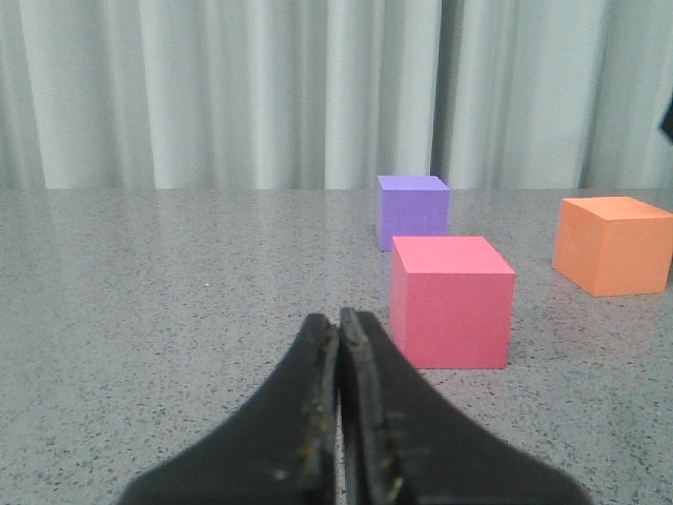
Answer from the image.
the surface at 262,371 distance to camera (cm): 29.6
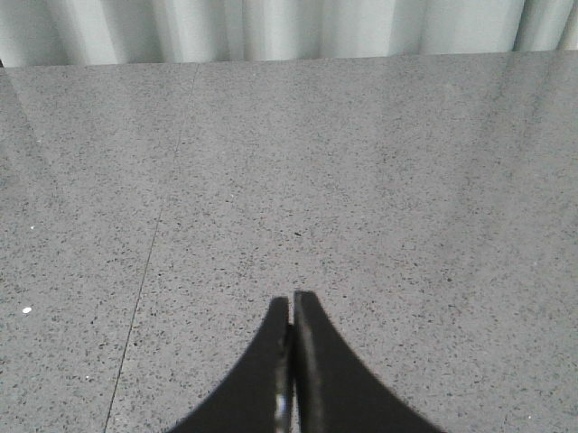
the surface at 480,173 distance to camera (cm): 44.7
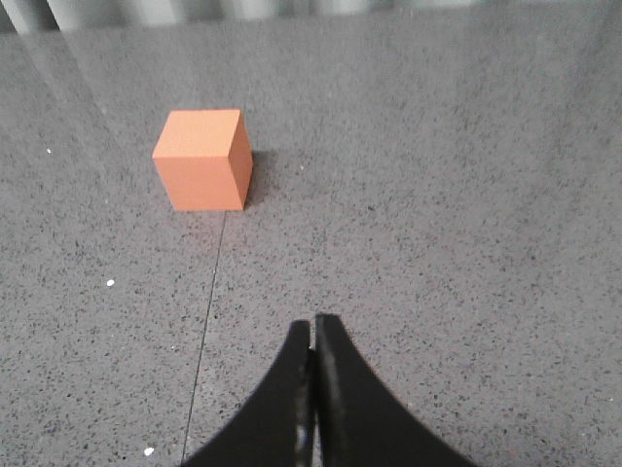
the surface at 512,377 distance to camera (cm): 30.2
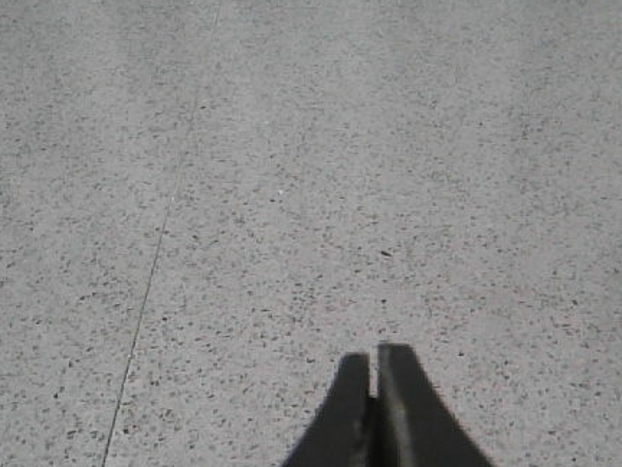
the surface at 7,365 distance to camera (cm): 34.7
